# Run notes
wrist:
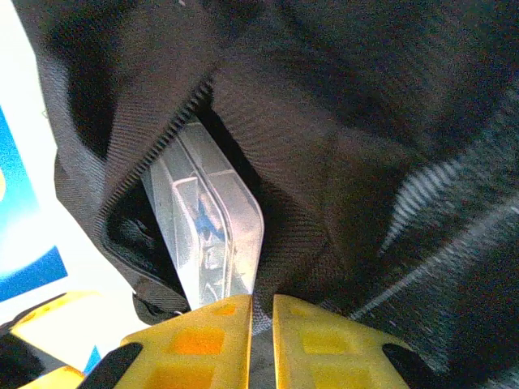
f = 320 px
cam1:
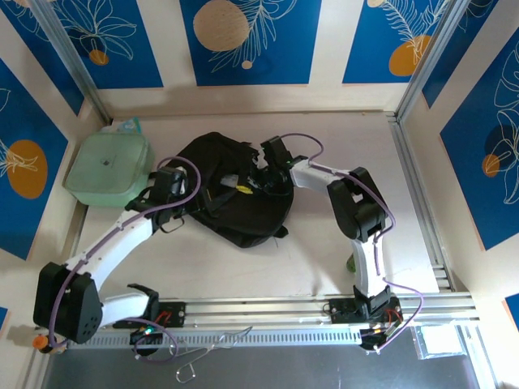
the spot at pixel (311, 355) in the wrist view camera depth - 6.0 centimetres
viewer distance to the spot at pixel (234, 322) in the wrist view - 7.2 centimetres
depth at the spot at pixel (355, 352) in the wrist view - 6.3 centimetres
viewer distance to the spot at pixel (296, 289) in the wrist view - 9.4 centimetres
